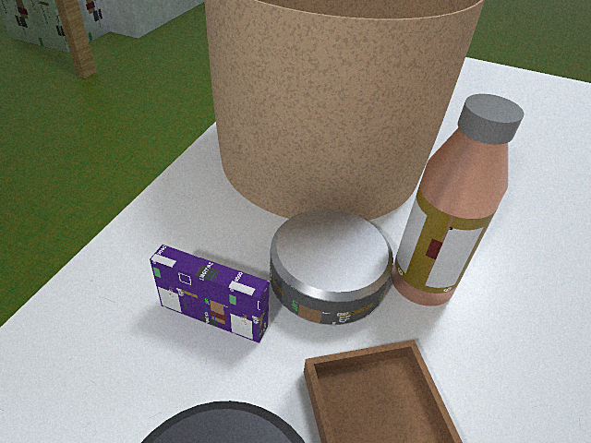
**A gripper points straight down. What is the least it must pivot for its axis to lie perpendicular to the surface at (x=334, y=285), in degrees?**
0

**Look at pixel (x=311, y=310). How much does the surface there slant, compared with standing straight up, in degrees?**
0

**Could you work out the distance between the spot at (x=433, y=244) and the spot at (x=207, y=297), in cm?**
14

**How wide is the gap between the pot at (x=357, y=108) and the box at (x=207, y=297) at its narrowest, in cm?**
10

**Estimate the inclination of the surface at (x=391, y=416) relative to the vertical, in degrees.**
90

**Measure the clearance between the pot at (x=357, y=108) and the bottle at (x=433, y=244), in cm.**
4

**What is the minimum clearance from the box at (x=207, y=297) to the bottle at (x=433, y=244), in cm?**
10

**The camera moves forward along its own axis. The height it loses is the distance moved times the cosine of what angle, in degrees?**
46

